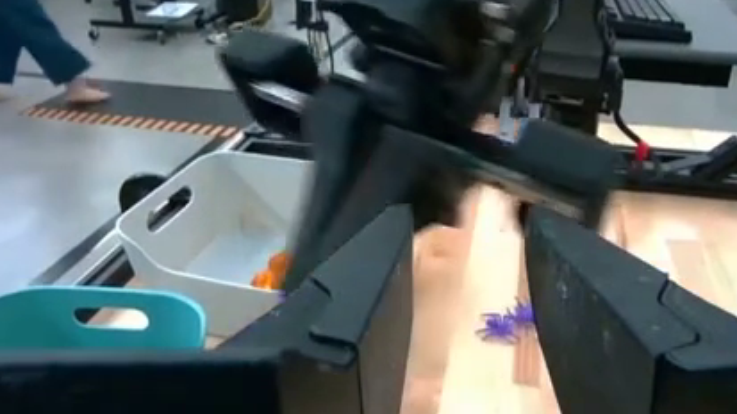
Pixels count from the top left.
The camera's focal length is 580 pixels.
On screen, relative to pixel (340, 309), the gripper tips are higher.
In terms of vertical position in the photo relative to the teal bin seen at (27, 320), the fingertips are further up.
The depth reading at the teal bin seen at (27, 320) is 343 mm.
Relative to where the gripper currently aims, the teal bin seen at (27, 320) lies 246 mm to the left and 169 mm down.
